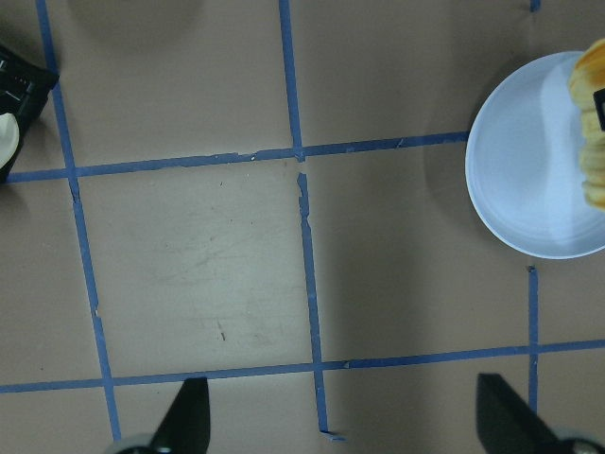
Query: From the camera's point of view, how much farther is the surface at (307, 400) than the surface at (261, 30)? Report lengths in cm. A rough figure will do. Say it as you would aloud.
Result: Seven centimetres
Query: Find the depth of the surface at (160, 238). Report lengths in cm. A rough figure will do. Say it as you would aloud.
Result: Forty-seven centimetres
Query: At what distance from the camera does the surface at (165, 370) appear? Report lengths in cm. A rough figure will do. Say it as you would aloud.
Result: Fifty centimetres
